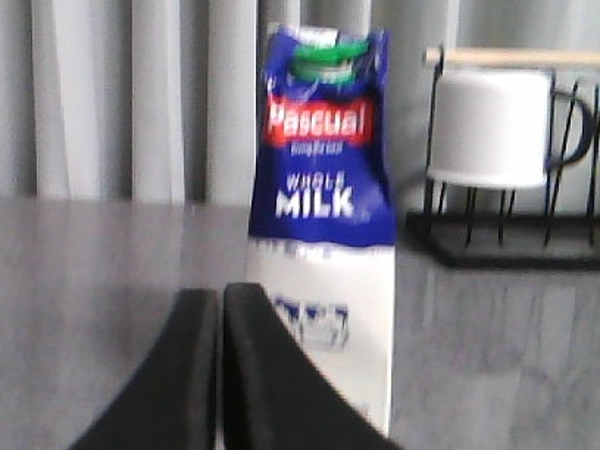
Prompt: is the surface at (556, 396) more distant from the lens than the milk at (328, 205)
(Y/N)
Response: Y

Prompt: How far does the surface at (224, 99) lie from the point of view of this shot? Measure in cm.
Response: Maybe 76.0 cm.

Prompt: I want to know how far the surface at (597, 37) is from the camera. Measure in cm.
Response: It's 75.5 cm away.

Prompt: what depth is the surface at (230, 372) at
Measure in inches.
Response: Looks like 4.0 in.

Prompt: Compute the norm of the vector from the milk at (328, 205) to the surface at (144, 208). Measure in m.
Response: My estimate is 0.469 m.

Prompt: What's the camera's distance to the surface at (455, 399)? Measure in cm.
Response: Roughly 43.2 cm.

